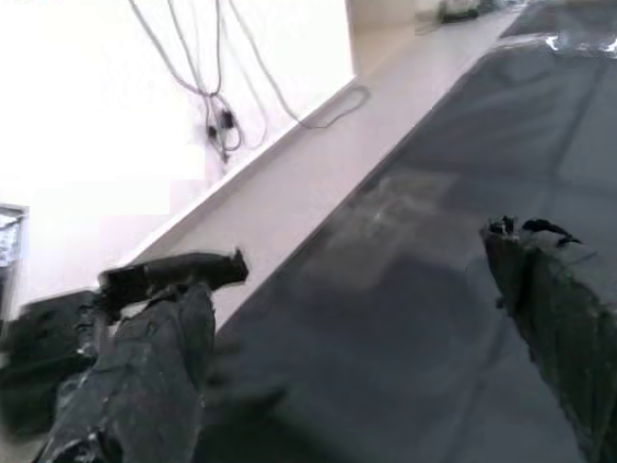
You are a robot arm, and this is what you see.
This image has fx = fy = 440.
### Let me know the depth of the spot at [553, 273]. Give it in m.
0.079 m

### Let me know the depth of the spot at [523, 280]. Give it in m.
0.087 m

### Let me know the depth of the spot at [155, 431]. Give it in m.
0.069 m

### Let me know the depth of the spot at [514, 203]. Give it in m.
0.395 m

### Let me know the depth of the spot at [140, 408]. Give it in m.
0.067 m

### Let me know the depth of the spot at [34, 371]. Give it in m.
0.169 m

